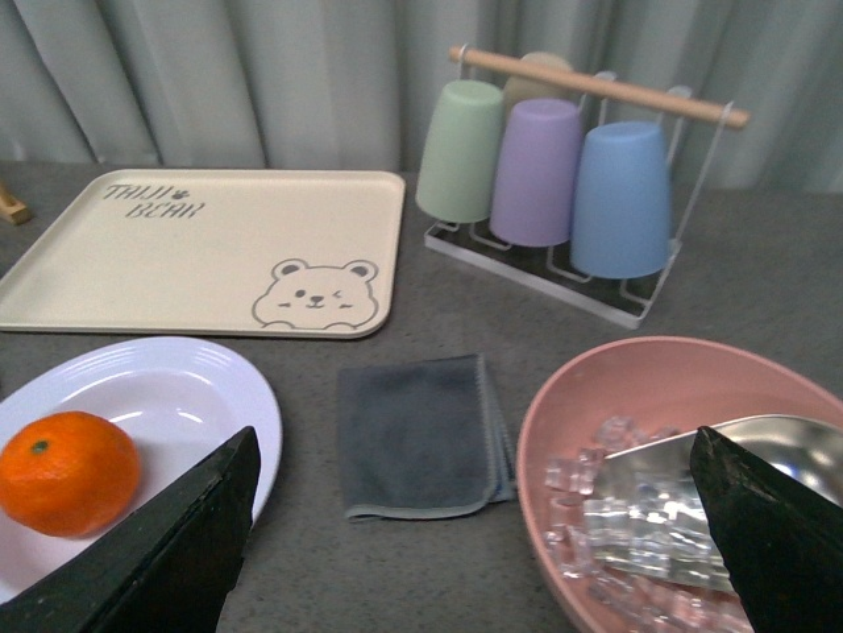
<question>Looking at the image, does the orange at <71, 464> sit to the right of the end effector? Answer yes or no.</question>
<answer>No.</answer>
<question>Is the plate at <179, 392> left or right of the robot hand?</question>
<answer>left</answer>
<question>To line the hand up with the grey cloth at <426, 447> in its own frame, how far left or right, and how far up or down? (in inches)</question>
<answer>left: 0.2, down: 7.7</answer>
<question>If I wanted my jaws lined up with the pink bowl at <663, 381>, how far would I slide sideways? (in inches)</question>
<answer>right: 5.8</answer>
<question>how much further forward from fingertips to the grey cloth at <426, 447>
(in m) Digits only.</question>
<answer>0.204</answer>
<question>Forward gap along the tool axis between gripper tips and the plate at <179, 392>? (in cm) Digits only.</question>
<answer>25.4</answer>
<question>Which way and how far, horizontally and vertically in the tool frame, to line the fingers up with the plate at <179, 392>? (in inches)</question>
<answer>left: 7.9, down: 7.3</answer>
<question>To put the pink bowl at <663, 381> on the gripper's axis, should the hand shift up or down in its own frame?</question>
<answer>down</answer>
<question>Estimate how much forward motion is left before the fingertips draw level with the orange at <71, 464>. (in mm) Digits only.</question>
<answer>151</answer>
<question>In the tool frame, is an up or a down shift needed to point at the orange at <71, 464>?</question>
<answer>down</answer>
